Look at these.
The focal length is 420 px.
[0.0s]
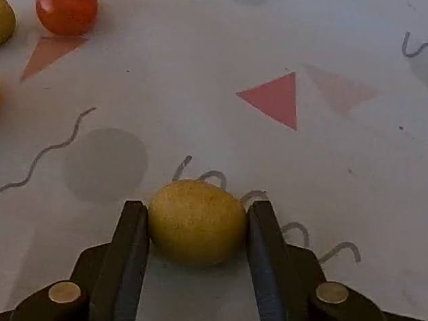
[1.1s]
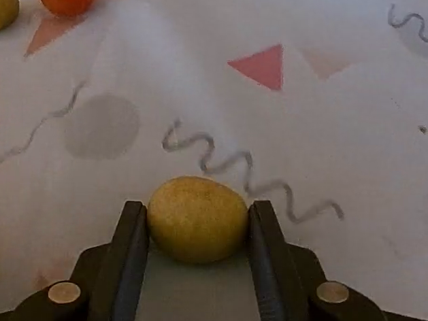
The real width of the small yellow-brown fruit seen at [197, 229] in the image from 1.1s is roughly 2.8 centimetres.
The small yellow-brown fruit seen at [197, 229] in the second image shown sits 10.7 centimetres from the camera.
